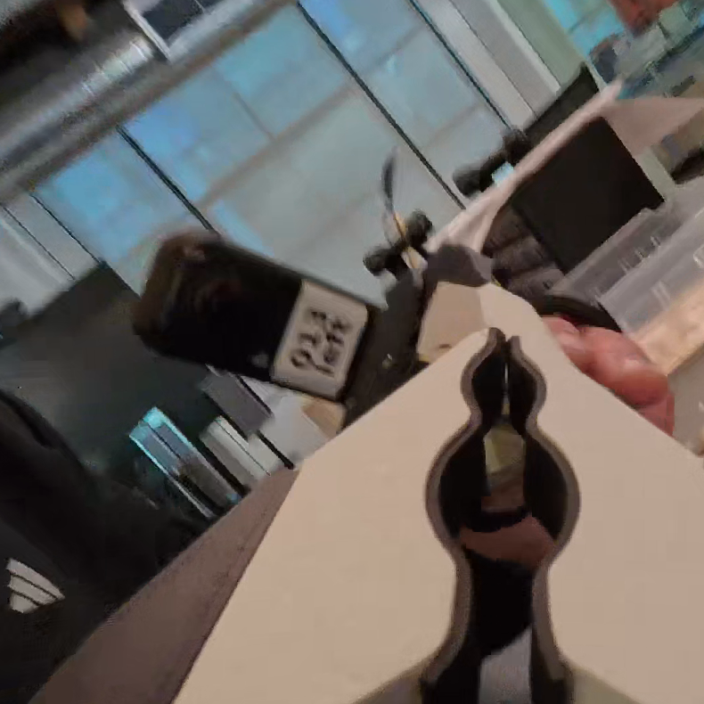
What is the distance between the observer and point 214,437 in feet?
14.26

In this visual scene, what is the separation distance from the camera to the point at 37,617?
29.3 cm

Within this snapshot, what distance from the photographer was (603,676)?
2.48 inches

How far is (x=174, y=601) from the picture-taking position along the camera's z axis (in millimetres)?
80
